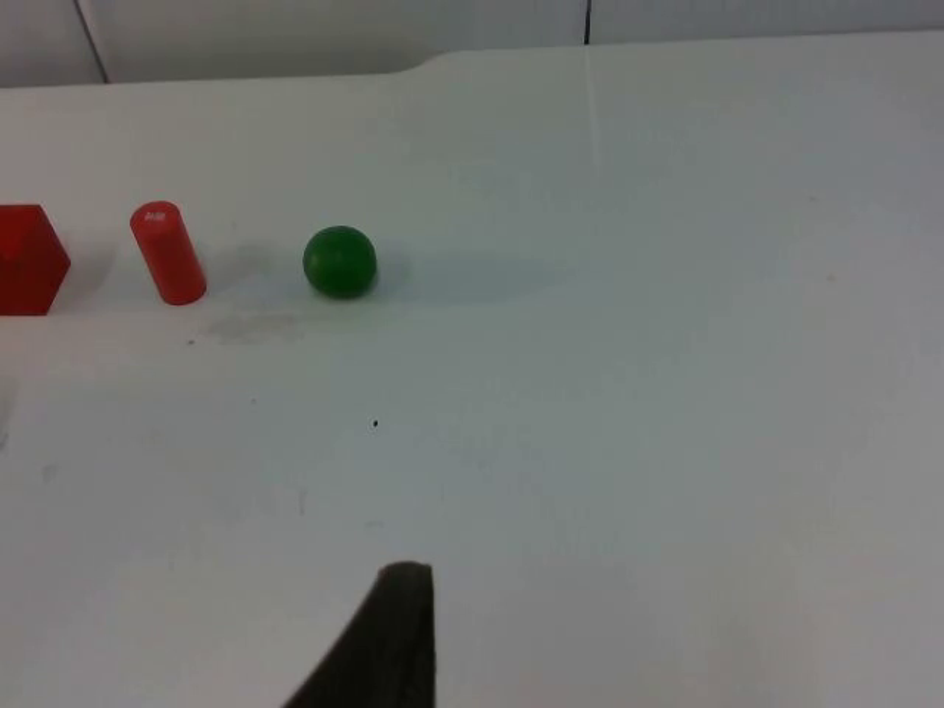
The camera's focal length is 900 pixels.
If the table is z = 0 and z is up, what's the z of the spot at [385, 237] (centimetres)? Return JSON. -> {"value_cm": 0.0}
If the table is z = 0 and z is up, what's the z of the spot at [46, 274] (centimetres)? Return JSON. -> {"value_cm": 1.7}
